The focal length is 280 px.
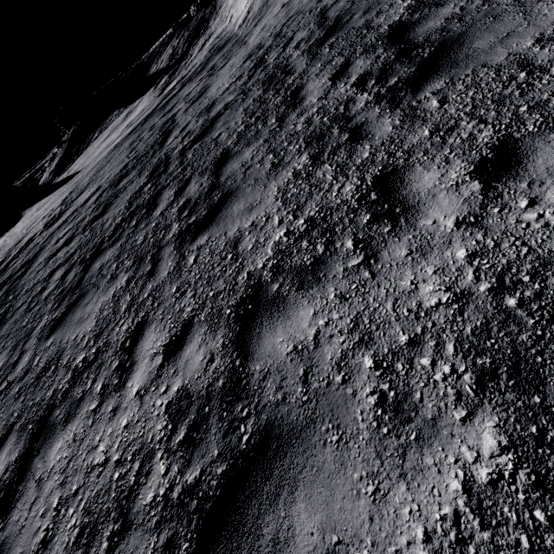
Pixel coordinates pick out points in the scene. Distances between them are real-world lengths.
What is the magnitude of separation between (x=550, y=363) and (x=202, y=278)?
377cm

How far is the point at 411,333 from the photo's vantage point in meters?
2.25

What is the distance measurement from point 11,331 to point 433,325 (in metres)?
9.72

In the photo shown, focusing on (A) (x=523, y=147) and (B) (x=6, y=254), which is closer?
(A) (x=523, y=147)

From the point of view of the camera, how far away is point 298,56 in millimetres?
7148

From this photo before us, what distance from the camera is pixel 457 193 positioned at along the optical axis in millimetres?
2730

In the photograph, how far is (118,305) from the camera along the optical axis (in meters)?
5.10

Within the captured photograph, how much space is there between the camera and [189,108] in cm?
1050

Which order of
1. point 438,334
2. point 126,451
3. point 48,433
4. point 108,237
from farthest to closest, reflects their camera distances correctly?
point 108,237
point 48,433
point 126,451
point 438,334

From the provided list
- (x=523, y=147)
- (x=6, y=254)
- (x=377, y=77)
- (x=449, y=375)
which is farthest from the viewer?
(x=6, y=254)

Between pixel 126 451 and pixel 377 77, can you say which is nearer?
pixel 126 451

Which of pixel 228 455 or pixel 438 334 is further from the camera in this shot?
pixel 228 455

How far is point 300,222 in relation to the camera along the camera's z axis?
3.72 metres

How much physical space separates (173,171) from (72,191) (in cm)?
1057

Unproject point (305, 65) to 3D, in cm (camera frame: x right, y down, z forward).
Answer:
(69, -502, 657)

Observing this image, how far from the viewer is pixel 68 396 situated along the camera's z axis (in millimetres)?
4438

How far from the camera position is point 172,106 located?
12.8 m

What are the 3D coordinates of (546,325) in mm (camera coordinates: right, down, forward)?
(1798, 320, 1847)

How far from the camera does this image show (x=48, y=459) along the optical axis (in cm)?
391

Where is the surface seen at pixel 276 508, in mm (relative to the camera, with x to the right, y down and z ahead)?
(-3, 1742, 2084)

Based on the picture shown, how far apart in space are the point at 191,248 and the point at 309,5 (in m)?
9.70

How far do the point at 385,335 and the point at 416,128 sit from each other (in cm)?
281

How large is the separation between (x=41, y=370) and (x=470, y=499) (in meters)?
6.77
